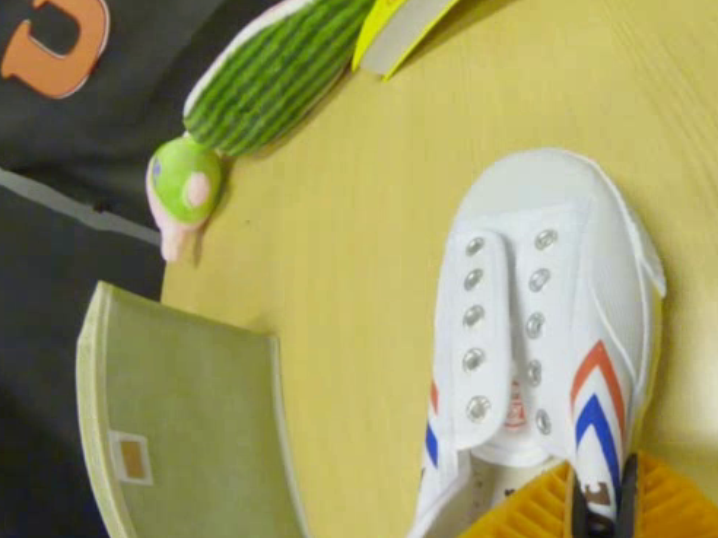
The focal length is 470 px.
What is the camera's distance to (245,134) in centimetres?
58.1

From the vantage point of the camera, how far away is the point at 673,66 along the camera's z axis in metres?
0.20

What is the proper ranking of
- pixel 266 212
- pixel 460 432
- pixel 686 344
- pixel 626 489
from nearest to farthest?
pixel 626 489
pixel 460 432
pixel 686 344
pixel 266 212

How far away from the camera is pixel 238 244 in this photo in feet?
1.93

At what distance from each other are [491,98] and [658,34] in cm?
13.0

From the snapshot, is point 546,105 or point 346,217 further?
point 346,217

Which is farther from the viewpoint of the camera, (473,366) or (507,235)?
(507,235)

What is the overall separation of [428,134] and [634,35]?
0.17m

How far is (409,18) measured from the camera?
385mm

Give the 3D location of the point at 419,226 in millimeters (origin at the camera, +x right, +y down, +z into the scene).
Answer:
(41, -32, 316)

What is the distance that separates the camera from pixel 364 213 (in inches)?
14.83

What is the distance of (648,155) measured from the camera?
0.654 feet

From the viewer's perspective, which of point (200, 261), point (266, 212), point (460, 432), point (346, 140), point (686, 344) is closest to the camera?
point (460, 432)

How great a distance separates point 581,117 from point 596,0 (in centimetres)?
14.6

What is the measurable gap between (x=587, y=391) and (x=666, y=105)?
0.637 feet

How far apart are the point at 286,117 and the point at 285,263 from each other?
227mm

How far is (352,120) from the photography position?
0.47 meters

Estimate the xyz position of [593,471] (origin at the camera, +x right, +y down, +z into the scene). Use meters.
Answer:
(0.057, 0.065, 0.105)

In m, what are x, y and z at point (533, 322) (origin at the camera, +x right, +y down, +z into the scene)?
(0.055, 0.020, 0.141)

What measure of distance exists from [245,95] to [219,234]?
0.23m

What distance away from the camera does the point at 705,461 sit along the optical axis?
134 mm

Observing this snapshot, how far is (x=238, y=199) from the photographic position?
25.78 inches

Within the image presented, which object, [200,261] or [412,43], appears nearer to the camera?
[412,43]
